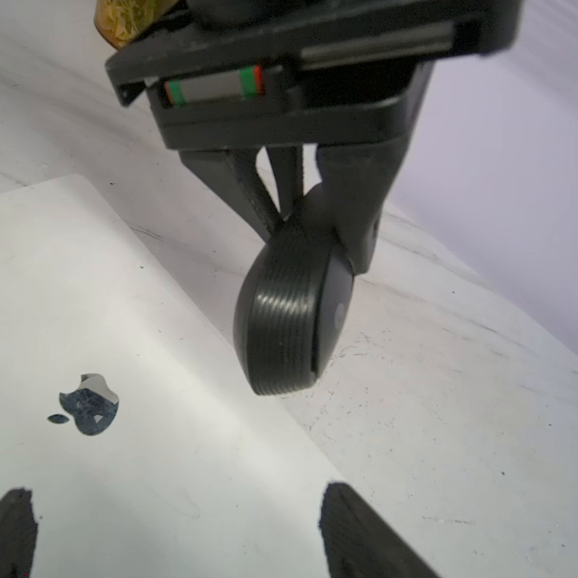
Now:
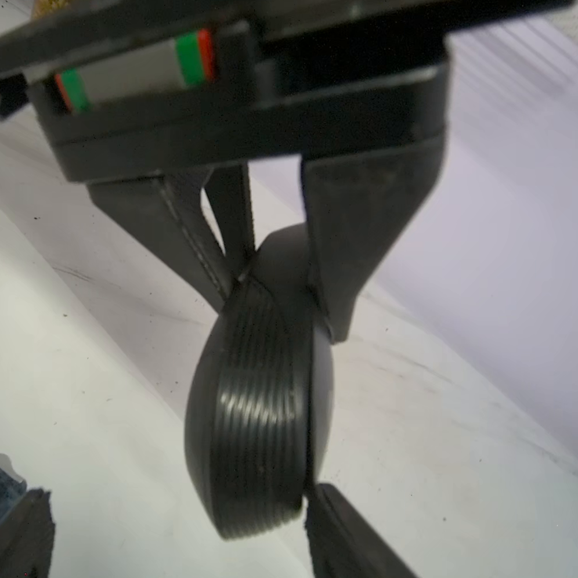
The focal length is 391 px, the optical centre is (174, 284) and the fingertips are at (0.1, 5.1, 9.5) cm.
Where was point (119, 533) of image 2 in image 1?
[193, 443]
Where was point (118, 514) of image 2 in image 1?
[191, 428]
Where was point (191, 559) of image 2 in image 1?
[253, 470]
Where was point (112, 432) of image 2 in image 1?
[184, 365]
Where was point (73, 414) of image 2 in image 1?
[152, 348]
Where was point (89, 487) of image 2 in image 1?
[168, 406]
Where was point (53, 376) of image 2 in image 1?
[135, 317]
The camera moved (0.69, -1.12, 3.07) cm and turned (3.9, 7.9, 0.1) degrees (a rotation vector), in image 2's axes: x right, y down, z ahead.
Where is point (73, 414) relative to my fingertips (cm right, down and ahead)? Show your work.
Same point in image 1: (152, 348)
Lens distortion: small, but non-square pixels can throw off triangulation
Depth ≈ 21.3 cm
Right of the camera ≈ -5.5 cm
Down from the camera ≈ 6.6 cm
From the fingertips = (right, down, depth) − fingertips = (-5.5, 6.6, 21.3) − (0.1, 5.1, 9.5) = (-5.6, 1.5, 11.8) cm
Between the fingers? no
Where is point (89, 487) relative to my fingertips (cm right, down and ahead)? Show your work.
Same point in image 1: (168, 406)
Lens distortion: small
With the camera's turn undone = (168, 406) rotated by (-3.9, -7.9, -0.1) degrees = (113, 438)
Parallax in y = 438 − 487 = -49 px
Pixels from centre = 438 − 284 = 154 px
Depth = (focal length × move down − pixels from centre × move ahead) / parallax = (391 × (-1.12) − 154 × 3.07) / (-49) = (-437.92 − 472.78) / (-49) = -910.7 / (-49) = 18.6 cm
Right of the camera ≈ -4.1 cm
Down from the camera ≈ 9.0 cm
From the fingertips = (right, down, depth) − fingertips = (-4.1, 9.0, 18.6) − (0.1, 5.1, 9.5) = (-4.2, 3.9, 9.1) cm
Between the fingers? no
